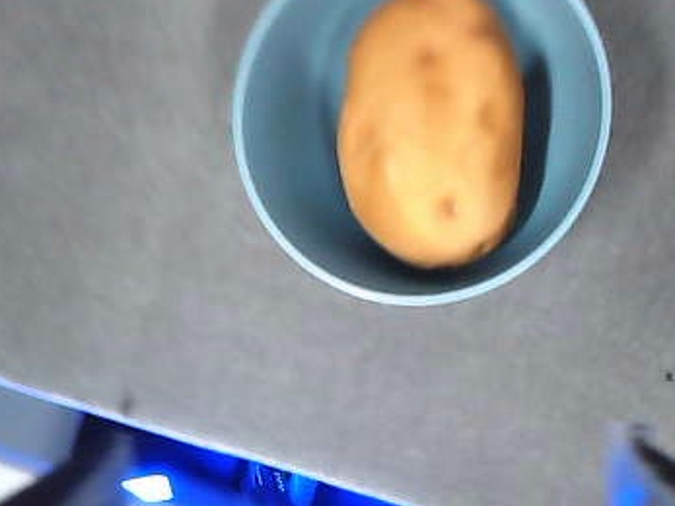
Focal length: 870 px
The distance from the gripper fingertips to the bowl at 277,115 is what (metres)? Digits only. 0.193
